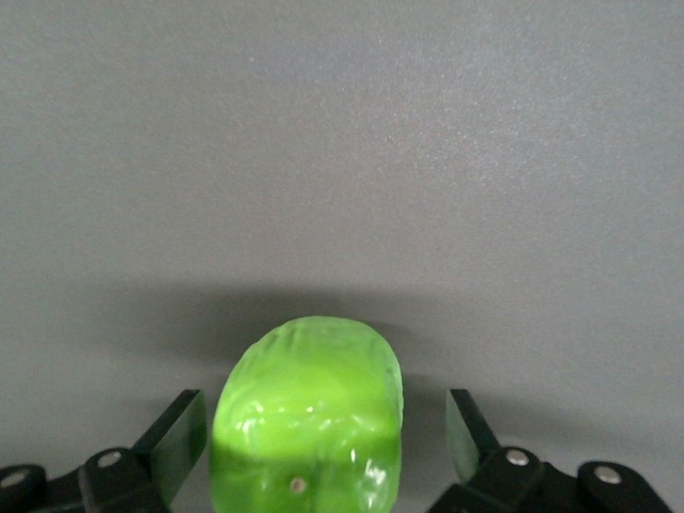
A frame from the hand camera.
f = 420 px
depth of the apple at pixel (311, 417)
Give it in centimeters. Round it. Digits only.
11
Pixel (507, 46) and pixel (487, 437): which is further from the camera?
pixel (507, 46)
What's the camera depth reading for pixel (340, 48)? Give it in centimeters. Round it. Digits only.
16
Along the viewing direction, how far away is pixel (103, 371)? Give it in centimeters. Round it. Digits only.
18
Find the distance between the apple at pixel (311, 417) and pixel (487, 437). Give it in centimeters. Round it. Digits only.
5
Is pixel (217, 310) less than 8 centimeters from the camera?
No.
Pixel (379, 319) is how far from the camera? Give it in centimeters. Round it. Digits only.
17
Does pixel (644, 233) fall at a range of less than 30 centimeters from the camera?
Yes.
